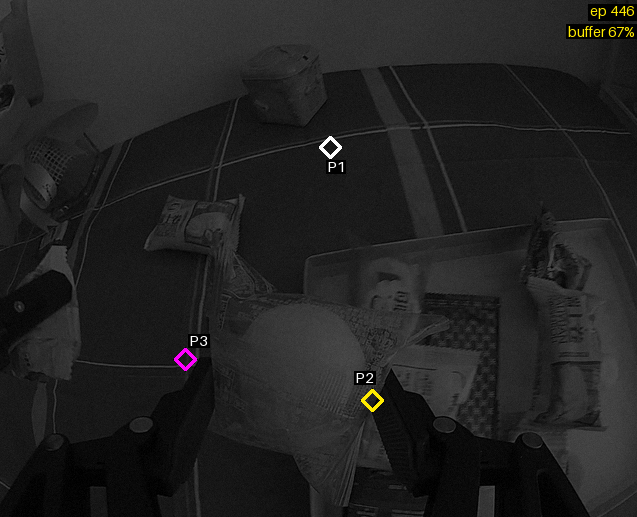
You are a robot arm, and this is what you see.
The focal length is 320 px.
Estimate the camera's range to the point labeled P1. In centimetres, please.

Roughly 32.8 cm.

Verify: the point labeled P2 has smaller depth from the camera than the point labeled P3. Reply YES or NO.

YES.

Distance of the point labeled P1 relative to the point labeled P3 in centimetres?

Roughly 25.6 cm.

